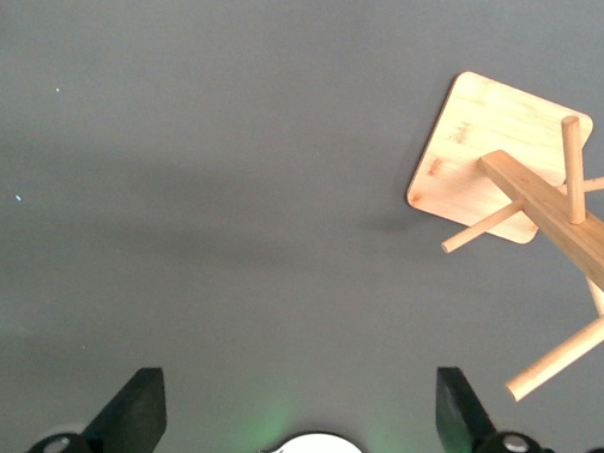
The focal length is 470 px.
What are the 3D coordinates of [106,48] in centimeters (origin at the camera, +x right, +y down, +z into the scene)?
(-21.4, -19.5, 51.0)

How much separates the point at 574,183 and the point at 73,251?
569mm

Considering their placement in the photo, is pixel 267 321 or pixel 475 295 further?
pixel 267 321

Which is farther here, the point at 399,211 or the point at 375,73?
the point at 399,211

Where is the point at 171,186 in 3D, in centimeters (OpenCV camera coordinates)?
(-15.5, -4.8, 56.3)

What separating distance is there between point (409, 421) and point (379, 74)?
0.48m

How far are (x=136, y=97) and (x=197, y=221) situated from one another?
0.519 feet

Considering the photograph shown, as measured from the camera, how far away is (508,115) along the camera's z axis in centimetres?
48.9

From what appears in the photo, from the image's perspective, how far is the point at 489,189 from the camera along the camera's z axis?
523mm

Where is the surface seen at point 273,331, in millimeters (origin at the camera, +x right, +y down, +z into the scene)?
(-37, 141, 627)

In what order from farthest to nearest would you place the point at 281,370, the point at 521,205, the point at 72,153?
the point at 281,370, the point at 72,153, the point at 521,205

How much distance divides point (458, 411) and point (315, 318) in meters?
0.50

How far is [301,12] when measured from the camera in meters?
0.48

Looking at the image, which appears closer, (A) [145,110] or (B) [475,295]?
(A) [145,110]

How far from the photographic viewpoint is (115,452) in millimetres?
120

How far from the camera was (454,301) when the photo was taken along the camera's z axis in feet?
1.93

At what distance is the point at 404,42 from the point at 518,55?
0.12 meters

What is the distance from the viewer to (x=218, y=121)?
529mm

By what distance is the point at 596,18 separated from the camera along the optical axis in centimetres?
45.6

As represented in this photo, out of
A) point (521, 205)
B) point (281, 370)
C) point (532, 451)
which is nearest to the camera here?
point (532, 451)

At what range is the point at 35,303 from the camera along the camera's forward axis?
0.64 m

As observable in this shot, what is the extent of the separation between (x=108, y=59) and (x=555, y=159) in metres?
0.51

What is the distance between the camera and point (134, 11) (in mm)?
493
